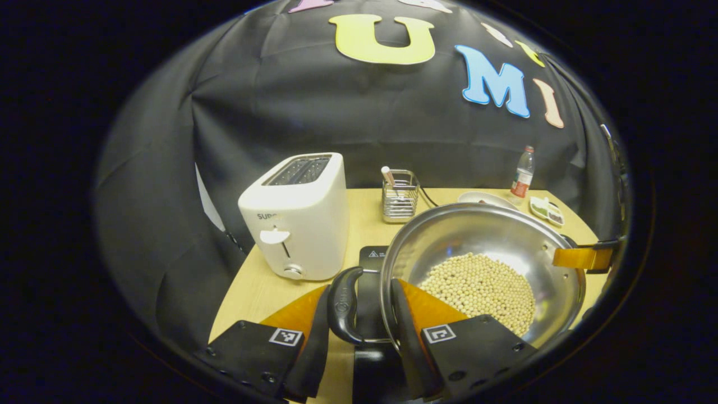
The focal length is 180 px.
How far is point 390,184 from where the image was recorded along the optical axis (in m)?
0.37

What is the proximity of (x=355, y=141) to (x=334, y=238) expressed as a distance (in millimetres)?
368

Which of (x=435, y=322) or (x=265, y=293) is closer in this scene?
(x=435, y=322)

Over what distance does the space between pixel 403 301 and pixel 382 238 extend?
0.28m

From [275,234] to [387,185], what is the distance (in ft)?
0.87

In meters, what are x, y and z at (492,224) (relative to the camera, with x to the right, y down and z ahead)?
(0.207, 0.033, 0.218)

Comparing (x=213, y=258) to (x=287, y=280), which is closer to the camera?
(x=287, y=280)

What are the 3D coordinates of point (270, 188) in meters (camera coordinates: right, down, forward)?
(-0.111, -0.024, 0.206)

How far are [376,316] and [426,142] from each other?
530 millimetres

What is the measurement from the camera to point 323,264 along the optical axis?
0.24m

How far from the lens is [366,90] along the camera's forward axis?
40.3 centimetres

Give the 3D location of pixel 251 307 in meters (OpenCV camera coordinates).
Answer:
(-0.175, 0.189, 0.208)

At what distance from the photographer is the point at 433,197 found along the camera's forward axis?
52.8 cm

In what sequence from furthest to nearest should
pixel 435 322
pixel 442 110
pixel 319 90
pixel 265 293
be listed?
1. pixel 442 110
2. pixel 319 90
3. pixel 265 293
4. pixel 435 322

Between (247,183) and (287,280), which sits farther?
(247,183)

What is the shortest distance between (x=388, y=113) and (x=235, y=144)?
1.623ft

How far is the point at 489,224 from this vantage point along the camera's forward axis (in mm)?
219

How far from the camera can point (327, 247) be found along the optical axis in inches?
9.15

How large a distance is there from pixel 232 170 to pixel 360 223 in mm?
487

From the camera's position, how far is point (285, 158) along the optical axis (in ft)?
1.66

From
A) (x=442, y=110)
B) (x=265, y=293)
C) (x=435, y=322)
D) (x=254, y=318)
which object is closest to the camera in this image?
(x=435, y=322)

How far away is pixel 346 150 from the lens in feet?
1.67

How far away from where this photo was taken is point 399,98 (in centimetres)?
42.2
